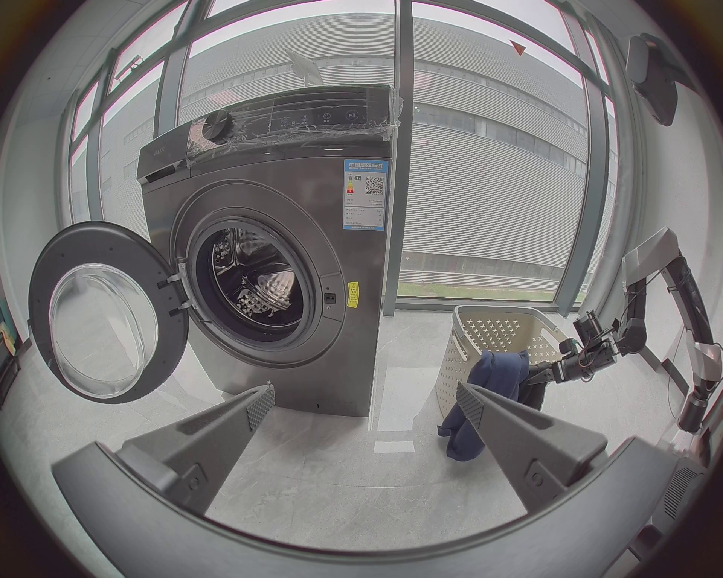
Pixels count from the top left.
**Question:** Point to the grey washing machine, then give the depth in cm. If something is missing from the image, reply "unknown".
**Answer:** (301, 225), 32.1 centimetres

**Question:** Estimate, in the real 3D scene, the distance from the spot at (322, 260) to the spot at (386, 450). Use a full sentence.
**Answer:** In the real scene, the spot at (322, 260) and the spot at (386, 450) are separated by 59.2 centimetres, point to point.

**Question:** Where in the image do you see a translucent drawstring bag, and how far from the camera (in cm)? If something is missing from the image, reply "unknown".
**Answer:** unknown

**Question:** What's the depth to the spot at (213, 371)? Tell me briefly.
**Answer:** The camera depth at the spot at (213, 371) is 54.9 centimetres.

